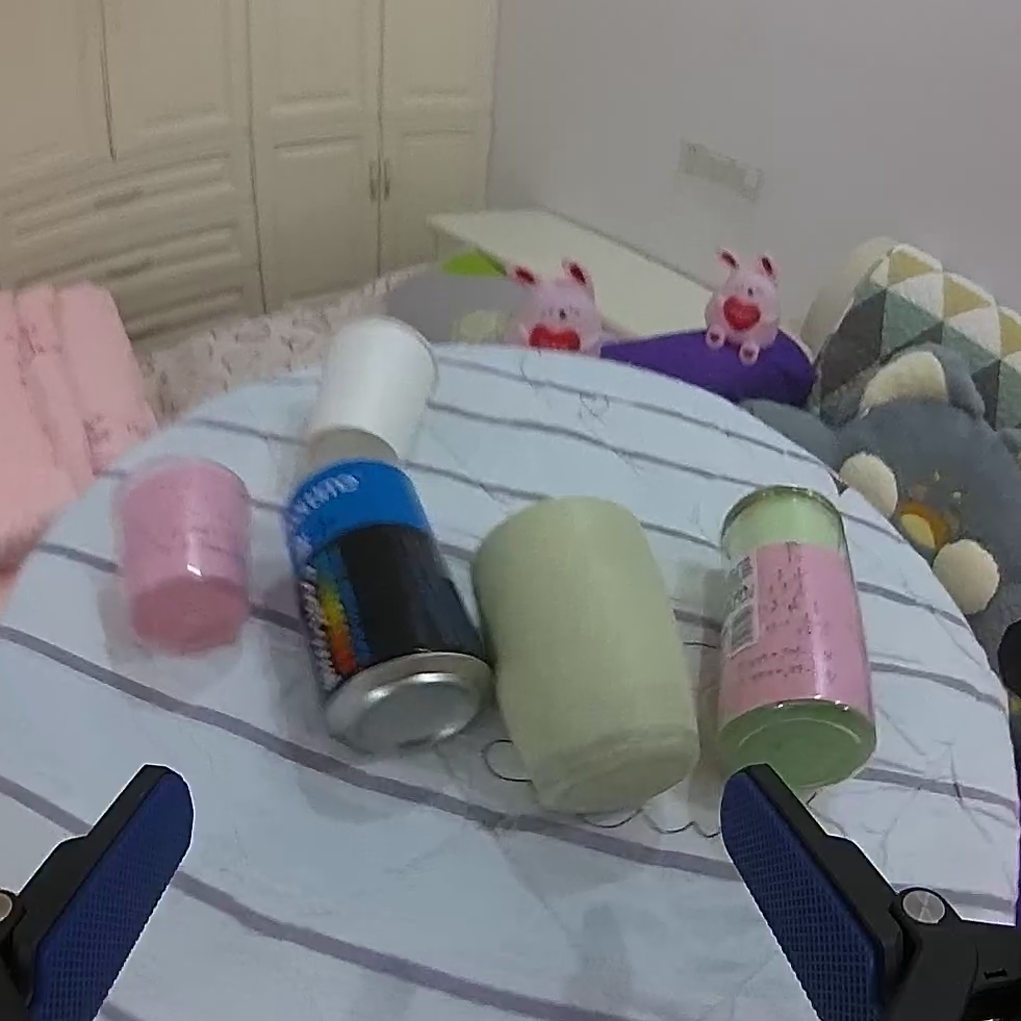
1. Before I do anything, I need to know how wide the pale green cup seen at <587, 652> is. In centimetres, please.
I'd estimate 7 cm.
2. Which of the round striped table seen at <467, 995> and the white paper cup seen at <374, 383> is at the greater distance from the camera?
The white paper cup sits farther back.
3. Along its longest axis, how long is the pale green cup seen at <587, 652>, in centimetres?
That's around 12 cm.
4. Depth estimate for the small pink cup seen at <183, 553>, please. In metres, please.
Estimated at 0.25 m.
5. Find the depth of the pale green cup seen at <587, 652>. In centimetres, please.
Somewhere near 21 cm.
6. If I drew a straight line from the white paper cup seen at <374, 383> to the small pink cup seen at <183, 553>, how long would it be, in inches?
That's roughly 6 in.
